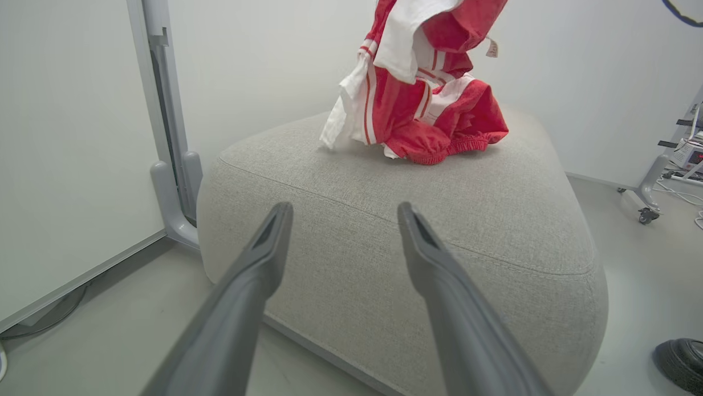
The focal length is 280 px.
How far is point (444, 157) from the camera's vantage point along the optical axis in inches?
14.74

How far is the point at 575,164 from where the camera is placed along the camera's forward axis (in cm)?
120.0

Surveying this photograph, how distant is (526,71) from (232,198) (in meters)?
1.258

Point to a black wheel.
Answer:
(688, 359)

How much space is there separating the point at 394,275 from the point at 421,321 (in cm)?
5.6

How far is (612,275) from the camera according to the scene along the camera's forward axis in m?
0.732

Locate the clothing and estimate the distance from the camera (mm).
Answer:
(423, 91), 344 mm

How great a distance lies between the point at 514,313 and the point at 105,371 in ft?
2.030

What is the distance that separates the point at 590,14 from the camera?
3.074 feet

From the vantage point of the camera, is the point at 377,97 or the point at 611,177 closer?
the point at 377,97

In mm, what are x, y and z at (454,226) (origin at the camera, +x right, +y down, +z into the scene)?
(106, 30, 286)

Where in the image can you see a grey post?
(172, 137)

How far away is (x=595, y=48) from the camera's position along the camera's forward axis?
0.975 meters

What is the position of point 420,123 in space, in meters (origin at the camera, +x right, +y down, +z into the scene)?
(0.092, -0.099, 0.365)

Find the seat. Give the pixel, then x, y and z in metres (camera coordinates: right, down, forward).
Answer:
(347, 253), at (-0.004, 0.062, 0.314)

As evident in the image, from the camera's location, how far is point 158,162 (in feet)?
1.948

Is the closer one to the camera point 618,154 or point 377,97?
point 377,97

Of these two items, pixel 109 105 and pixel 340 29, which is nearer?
pixel 109 105

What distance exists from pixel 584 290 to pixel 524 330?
6.8 cm

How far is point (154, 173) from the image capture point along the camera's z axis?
1.928ft

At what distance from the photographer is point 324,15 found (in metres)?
0.954
